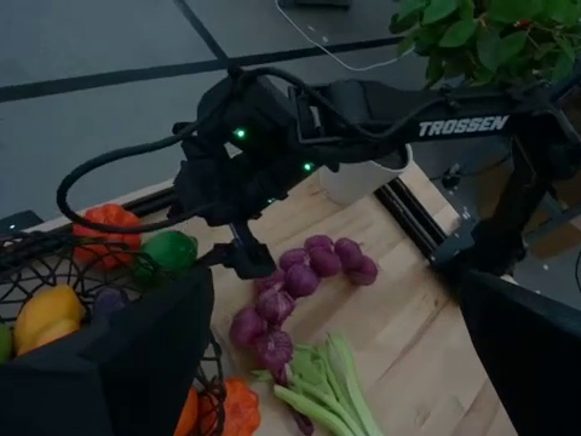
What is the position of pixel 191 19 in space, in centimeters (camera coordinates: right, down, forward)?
(-54.0, -108.7, 217.3)

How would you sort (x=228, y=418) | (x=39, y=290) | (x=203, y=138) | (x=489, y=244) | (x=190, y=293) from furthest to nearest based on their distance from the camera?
(x=489, y=244) → (x=39, y=290) → (x=228, y=418) → (x=203, y=138) → (x=190, y=293)

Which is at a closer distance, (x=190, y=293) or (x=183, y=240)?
(x=190, y=293)

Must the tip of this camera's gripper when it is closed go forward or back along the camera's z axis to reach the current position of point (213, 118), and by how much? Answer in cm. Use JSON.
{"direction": "forward", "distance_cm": 24.4}

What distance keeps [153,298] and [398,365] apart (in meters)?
0.606

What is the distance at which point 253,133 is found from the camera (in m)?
0.349

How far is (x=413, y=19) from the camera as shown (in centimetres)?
44.6

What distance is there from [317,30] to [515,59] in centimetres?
266.3

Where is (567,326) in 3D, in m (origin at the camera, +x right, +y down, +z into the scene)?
(0.051, 0.020, 0.070)

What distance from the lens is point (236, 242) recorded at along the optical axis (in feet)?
1.393

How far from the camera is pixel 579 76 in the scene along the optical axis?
75.67 inches

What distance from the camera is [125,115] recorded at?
1.615 metres

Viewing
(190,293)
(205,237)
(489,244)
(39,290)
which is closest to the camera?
(190,293)

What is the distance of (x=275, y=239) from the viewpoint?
2.090ft

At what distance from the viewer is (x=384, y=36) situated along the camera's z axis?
326.2cm

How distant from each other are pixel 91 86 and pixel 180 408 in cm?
180.5

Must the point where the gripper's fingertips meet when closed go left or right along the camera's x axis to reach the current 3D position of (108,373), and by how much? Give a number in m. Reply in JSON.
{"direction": "left", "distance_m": 0.042}

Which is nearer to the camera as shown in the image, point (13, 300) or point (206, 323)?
point (206, 323)

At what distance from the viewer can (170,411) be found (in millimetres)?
81

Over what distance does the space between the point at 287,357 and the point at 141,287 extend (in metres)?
0.199

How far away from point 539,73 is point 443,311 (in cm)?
44.1

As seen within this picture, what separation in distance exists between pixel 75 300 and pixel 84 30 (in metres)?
1.769

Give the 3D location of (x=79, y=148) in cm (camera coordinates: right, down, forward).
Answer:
(-76.0, -25.1, 143.8)

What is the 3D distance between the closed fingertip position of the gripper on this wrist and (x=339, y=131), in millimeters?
267

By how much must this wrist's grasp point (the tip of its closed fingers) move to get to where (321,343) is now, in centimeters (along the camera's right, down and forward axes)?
(3.1, 16.4, 46.4)

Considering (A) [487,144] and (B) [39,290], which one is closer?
(B) [39,290]

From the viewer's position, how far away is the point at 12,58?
4.953ft
